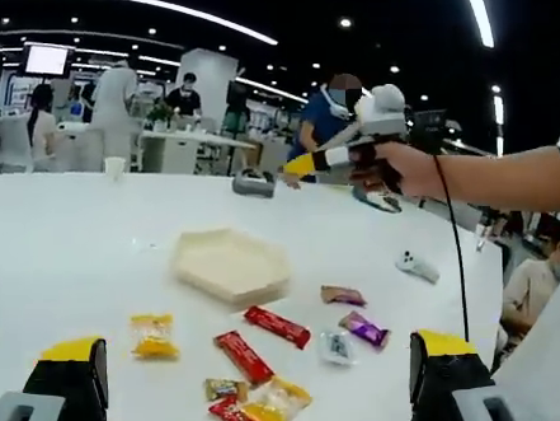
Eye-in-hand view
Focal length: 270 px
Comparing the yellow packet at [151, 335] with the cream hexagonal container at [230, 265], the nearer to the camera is the yellow packet.
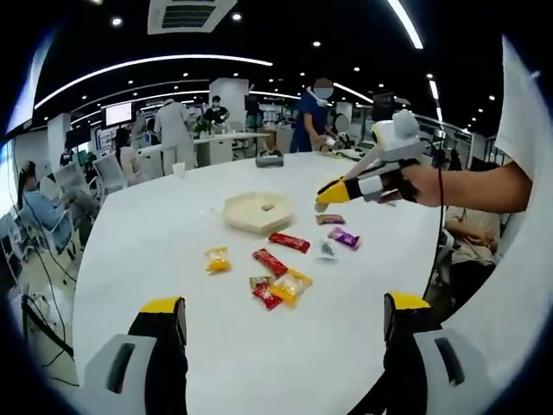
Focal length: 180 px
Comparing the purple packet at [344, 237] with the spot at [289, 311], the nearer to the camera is the spot at [289, 311].
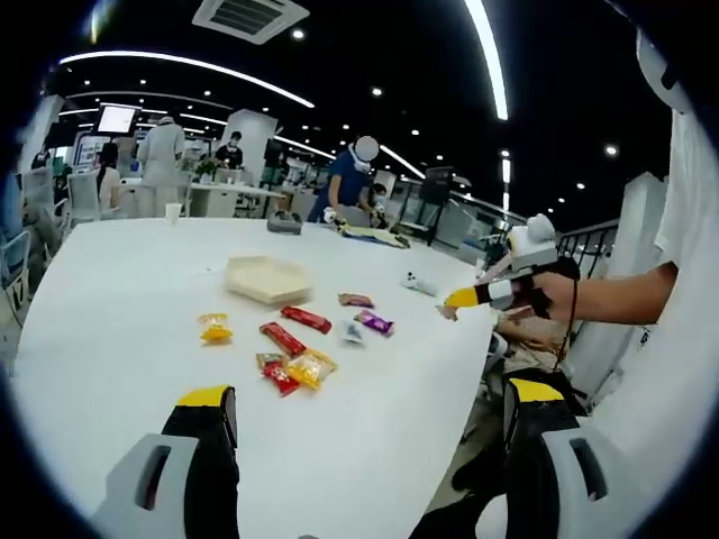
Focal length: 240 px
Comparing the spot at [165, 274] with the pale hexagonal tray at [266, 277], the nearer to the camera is the spot at [165, 274].
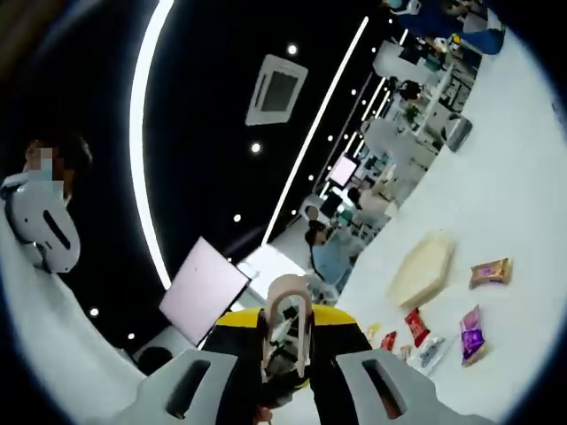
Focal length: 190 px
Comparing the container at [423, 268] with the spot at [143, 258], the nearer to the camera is the container at [423, 268].
